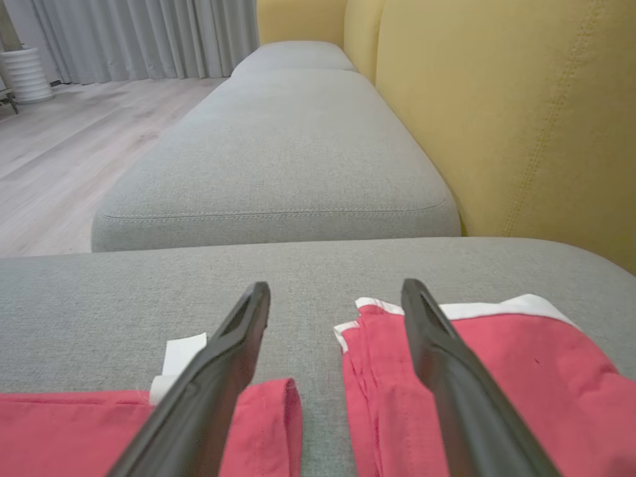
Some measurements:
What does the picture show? It shows a gripper over red and white fabric lying on a grey and yellow sofa.
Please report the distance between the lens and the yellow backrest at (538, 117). 377 millimeters
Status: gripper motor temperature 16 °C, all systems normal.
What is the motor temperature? 16 °C
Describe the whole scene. Red fabric with white edging lies on a grey sofa seat, with two dark gripper fingers in front of it. A yellow backrest runs along the right side of the sofa. Behind it are a pale wood-look floor, grey curtains and a ribbed white object.
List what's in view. Sofa, red fabric, gripper fingers, curtains, floor, ribbed white object
